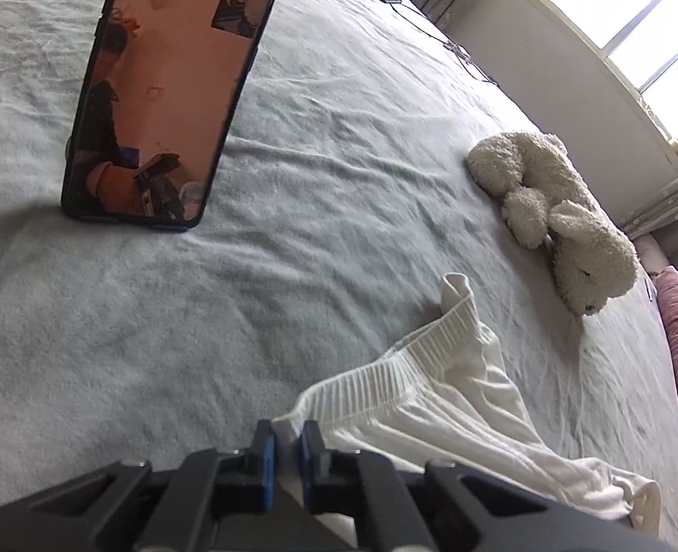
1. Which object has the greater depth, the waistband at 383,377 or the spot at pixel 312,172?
spot at pixel 312,172
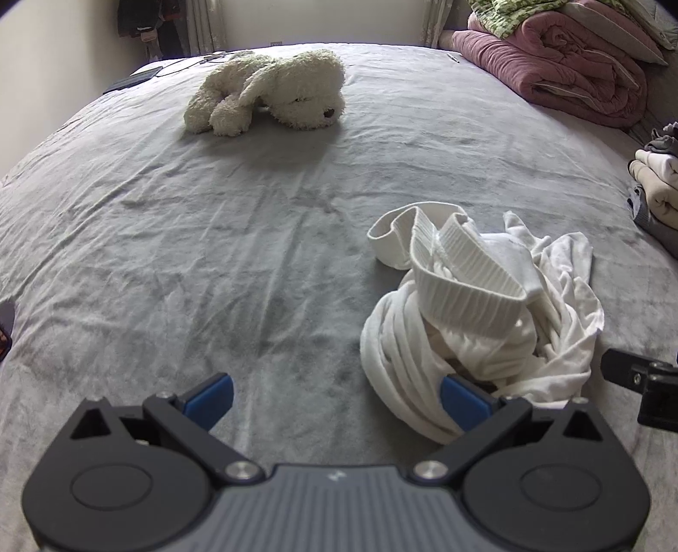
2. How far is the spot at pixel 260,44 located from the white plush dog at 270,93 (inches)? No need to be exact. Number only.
84
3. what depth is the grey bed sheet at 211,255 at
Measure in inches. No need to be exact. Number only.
10
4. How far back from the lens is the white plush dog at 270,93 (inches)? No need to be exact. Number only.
16
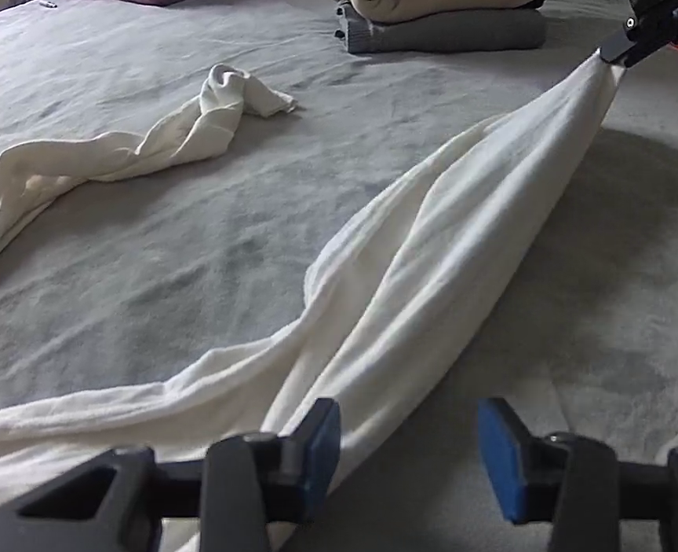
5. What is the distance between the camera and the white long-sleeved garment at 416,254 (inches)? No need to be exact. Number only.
8
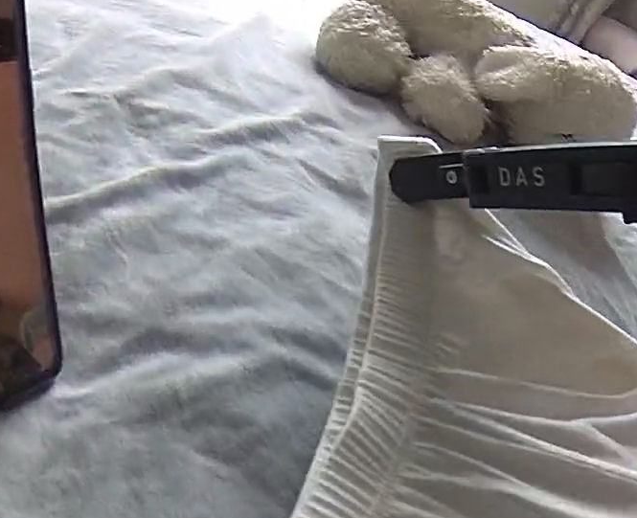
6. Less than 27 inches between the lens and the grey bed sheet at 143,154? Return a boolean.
True
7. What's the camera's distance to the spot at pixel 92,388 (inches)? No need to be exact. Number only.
9
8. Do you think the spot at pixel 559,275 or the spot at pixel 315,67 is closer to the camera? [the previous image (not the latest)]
spot at pixel 559,275
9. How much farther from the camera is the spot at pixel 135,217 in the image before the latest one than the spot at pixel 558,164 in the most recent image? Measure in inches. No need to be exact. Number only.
4
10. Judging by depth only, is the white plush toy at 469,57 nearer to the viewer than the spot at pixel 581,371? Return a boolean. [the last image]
False
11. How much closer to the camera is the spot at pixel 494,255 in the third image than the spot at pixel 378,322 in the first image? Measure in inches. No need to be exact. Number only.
2
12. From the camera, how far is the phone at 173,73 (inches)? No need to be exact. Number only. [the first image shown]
7
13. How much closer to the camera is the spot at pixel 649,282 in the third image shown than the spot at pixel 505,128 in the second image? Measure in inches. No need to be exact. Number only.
10
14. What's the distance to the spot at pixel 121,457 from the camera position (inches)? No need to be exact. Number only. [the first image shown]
5
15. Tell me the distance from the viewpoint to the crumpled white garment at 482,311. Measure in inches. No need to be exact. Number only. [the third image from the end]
6
